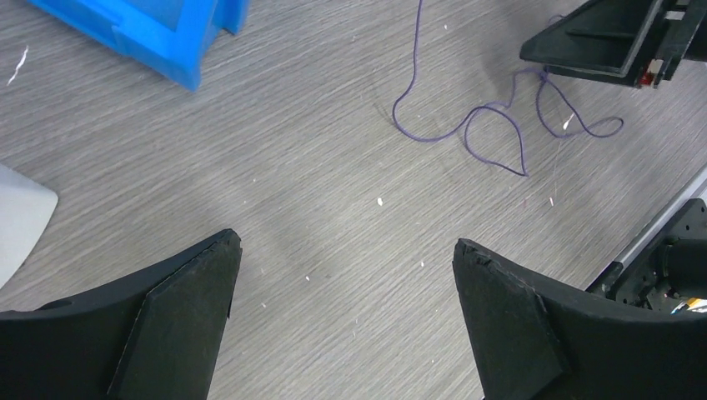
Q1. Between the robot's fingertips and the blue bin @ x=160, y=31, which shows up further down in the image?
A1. The robot's fingertips

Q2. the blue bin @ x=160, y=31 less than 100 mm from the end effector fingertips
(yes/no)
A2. No

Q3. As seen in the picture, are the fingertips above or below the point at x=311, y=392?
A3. Above

